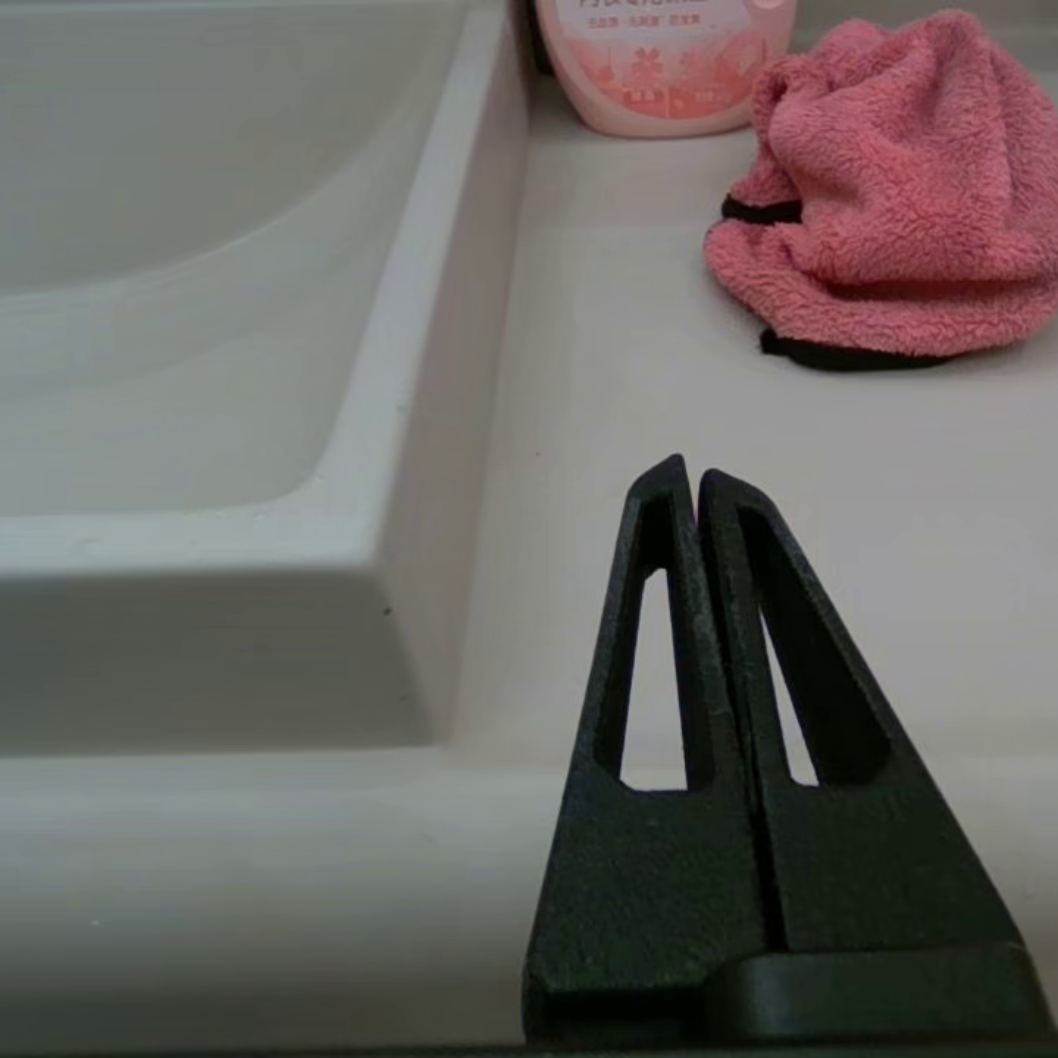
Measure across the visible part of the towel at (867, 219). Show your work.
Real span: about 12.0 cm
Opposite edges: (733, 297), (1056, 110)
Apparent span = sqrt((1056 - 733)^2 + (297 - 110)^2) = 373 px
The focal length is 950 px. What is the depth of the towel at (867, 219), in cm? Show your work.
Distance from the camera = focal length * real span / apparent span = 950 * 12.0 / 373 = 30.6 cm
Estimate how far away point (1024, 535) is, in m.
0.250
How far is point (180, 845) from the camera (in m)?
0.193
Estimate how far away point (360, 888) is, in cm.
18.8
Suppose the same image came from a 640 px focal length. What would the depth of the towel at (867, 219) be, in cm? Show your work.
Distance from the camera = focal length * real span / apparent span = 640 * 12.0 / 373 = 20.6 cm
